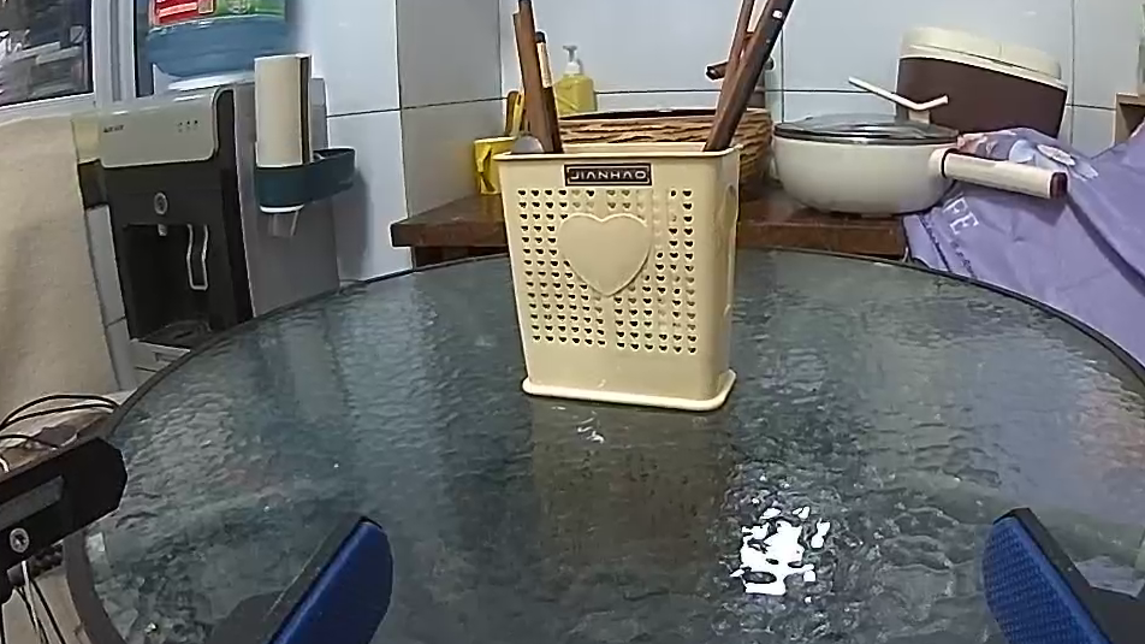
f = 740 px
Moving the white pan near (836, 163) over to the wicker basket near (595, 124) requires a horizontal shift in the frame to the left.
The vertical direction in the picture that takes the wicker basket near (595, 124) to the cream perforated utensil holder near (622, 238) is down.
Measured against the cream perforated utensil holder near (622, 238), the white pan near (836, 163) falls to the right in the image.
In terms of distance from the viewer, the wicker basket near (595, 124) is, compared with the cream perforated utensil holder near (622, 238), farther.
the depth move for the white pan near (836, 163) to reach the cream perforated utensil holder near (622, 238), relative to the camera, is closer
